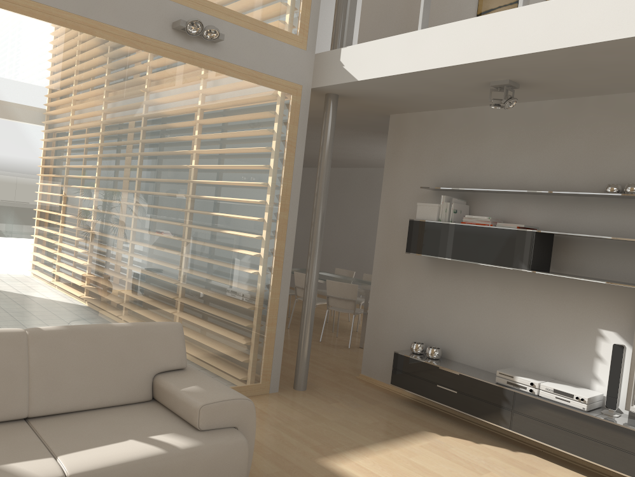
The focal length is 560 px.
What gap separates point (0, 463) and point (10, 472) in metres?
0.09

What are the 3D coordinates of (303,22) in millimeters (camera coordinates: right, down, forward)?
(-117, -1844, 4822)

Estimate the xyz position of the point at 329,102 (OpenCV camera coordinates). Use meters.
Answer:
(0.11, -1.21, 5.05)

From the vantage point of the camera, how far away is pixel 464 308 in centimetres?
492

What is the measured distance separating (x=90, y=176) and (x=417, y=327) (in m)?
3.14

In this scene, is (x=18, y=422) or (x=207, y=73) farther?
(x=207, y=73)

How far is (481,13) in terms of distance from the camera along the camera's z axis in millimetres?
4960

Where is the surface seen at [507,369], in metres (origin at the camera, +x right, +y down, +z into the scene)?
(1.50, 1.03, 4.44)

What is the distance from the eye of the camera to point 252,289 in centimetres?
474

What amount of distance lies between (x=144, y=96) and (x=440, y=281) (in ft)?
9.68

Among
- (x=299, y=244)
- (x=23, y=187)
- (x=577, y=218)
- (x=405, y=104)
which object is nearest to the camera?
(x=23, y=187)

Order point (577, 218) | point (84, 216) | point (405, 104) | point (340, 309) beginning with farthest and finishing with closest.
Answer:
1. point (340, 309)
2. point (405, 104)
3. point (577, 218)
4. point (84, 216)

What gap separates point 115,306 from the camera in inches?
157

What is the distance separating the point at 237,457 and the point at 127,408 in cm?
68

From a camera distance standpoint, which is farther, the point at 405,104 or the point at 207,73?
the point at 405,104

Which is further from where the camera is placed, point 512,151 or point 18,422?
point 512,151

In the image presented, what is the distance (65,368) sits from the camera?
9.59 feet

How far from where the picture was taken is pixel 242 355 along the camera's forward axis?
4.74 m

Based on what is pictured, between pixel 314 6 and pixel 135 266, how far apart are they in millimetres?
2684

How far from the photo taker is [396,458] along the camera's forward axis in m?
3.86

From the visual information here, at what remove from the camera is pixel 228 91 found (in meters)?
4.41

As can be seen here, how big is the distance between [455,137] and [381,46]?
121 centimetres

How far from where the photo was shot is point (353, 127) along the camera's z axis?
6.67m
